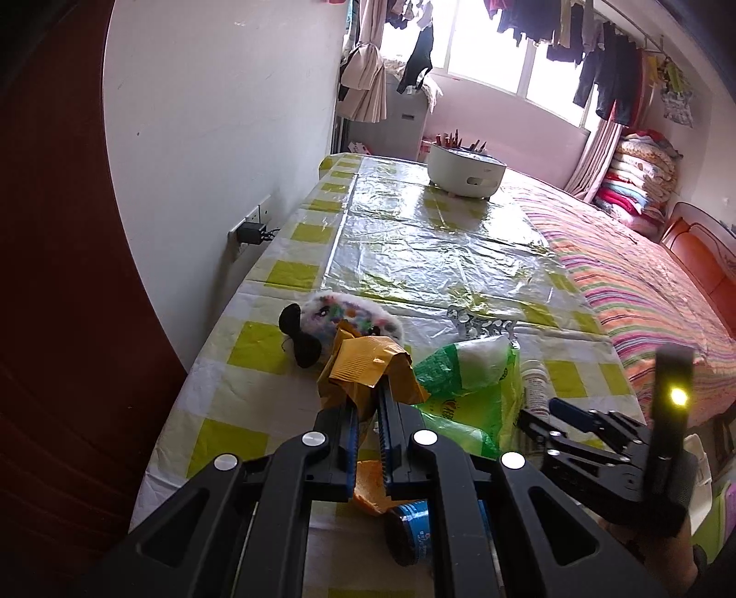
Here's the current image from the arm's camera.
What distance is the spot at (x=423, y=188) from the camera at, in cm? Digits only.
66.0
What's the distance to the spot at (x=476, y=104) from the camera position, in cm? Digits only.
190.4
depth of the spot at (x=392, y=155)
Report lengths in cm. Digits only.
190.6
closer to camera: the spot at (x=277, y=127) or the spot at (x=343, y=464)?
spot at (x=343, y=464)
Of the spot at (x=351, y=261) and the spot at (x=316, y=348), which is a longer way from the camera?
spot at (x=351, y=261)
Let me check the distance from the spot at (x=423, y=188) to the spot at (x=351, y=261). Report lengths in cm. Digits only.
41.4
